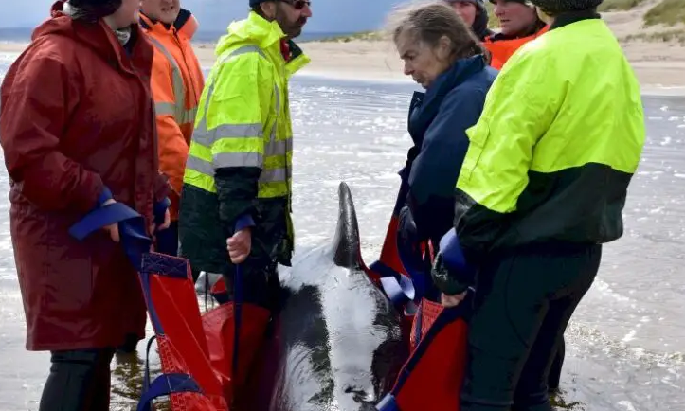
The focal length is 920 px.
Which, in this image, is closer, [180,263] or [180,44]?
[180,263]

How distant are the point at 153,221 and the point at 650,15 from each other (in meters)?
36.2

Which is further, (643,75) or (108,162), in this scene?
(643,75)

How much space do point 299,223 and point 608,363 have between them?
393cm

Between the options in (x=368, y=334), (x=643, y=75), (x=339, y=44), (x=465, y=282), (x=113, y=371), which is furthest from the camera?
(x=339, y=44)

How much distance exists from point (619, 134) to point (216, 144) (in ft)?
5.88

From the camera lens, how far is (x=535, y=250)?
2.86m

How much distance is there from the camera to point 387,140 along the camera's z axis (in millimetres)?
14381

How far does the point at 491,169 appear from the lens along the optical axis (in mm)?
2758

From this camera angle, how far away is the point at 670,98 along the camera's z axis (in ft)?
63.3

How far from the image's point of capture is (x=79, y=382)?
3207 millimetres

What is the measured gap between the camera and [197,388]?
3307 millimetres

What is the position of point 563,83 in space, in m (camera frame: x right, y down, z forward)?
(0.65, -0.36, 2.73)

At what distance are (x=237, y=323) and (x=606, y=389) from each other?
6.66 feet

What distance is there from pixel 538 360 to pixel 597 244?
450 mm

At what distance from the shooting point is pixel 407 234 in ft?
12.5

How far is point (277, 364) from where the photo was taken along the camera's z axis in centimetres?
393

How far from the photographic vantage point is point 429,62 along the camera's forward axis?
139 inches

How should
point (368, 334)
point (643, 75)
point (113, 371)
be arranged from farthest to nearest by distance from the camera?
point (643, 75)
point (113, 371)
point (368, 334)

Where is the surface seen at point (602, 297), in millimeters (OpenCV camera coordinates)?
(1802, 642, 6383)

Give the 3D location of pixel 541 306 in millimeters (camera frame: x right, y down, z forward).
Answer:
(630, 319, 2908)

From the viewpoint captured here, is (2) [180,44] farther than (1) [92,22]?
Yes

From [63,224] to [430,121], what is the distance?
1404 millimetres
